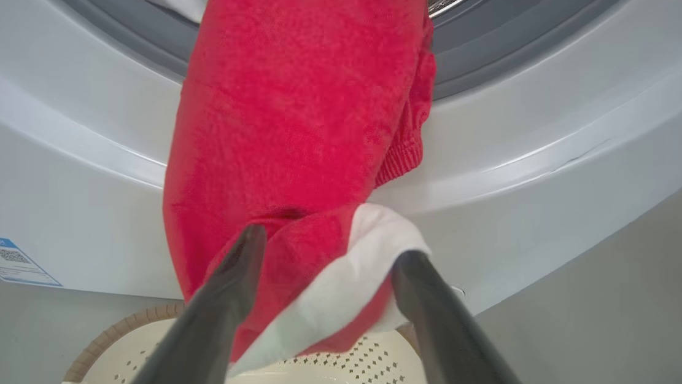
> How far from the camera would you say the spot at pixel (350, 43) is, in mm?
126
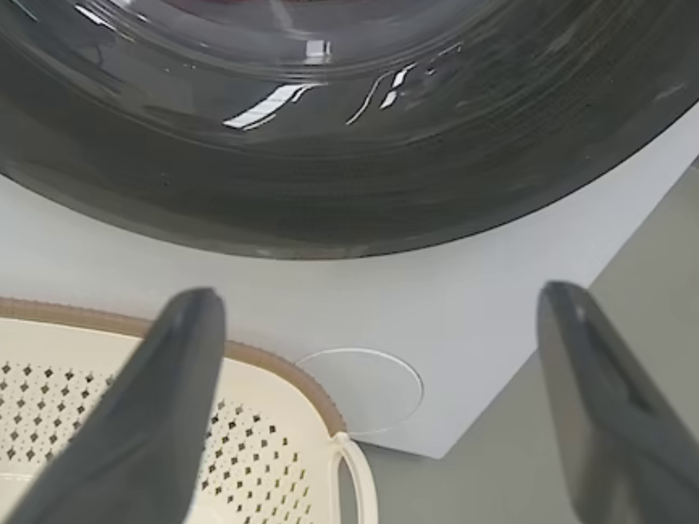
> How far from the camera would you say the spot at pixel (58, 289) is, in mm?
534
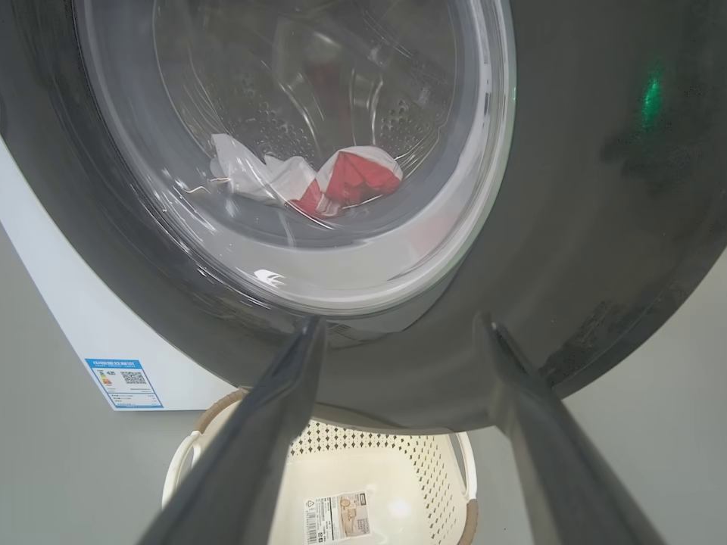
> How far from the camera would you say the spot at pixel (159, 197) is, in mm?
358
